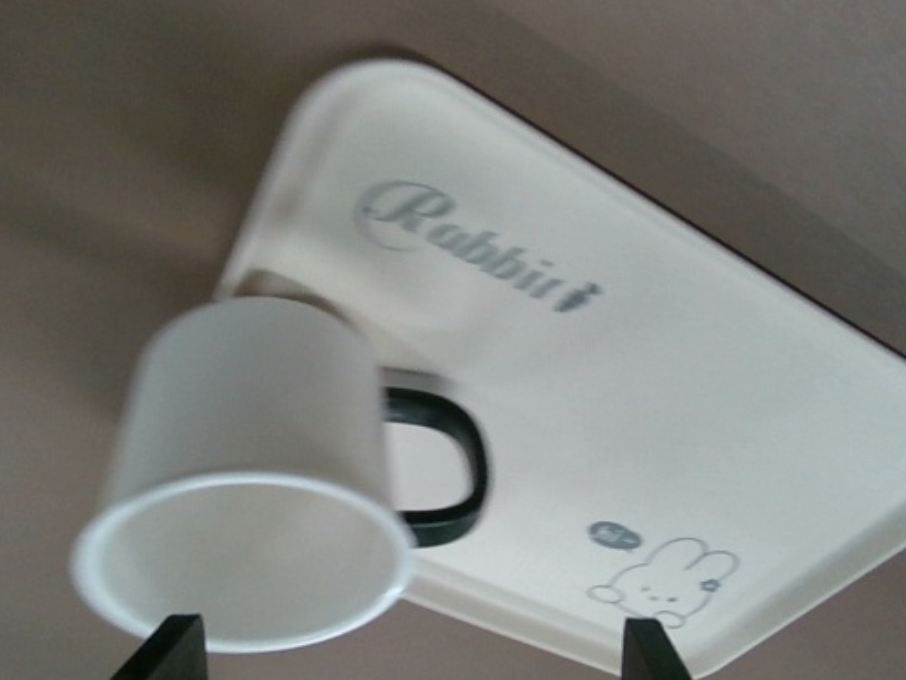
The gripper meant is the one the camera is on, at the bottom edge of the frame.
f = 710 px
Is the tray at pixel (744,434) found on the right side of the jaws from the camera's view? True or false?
True
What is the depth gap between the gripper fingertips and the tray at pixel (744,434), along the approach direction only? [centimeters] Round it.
Roughly 13cm
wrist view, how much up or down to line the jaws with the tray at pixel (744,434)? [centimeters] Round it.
3cm up
